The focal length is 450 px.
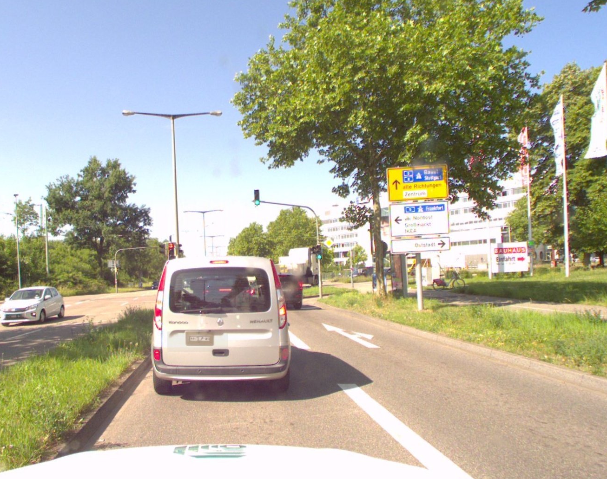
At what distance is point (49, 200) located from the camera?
64351mm

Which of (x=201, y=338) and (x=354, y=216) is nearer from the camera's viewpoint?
(x=201, y=338)

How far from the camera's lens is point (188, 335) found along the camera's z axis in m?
5.37

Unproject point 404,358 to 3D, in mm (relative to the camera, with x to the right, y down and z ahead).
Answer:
(1685, 2103, 8480)

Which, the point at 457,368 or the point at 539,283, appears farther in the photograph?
the point at 539,283

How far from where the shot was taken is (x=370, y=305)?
19054 millimetres

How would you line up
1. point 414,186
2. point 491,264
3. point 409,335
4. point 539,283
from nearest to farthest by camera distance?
point 409,335
point 414,186
point 539,283
point 491,264

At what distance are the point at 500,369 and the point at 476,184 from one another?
10.6 metres

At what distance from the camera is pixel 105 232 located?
206ft

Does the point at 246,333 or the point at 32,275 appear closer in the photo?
the point at 246,333

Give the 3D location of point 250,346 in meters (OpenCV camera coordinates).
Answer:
(-0.66, 1.27, 5.34)

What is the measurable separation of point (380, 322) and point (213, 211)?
47.9 meters

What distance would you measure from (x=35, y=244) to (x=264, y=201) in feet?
166

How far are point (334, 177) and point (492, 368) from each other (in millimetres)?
13846

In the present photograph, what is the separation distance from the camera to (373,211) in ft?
66.9

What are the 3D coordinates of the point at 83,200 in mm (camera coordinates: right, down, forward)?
(-36613, -6603, 69478)

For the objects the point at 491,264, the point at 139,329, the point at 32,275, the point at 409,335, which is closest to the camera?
the point at 139,329

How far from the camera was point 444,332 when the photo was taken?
10.9 m

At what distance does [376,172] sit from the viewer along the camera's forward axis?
2486cm

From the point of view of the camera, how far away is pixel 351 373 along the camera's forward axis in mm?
6971

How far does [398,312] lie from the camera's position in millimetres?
15446

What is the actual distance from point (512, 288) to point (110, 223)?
202ft

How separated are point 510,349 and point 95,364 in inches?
273
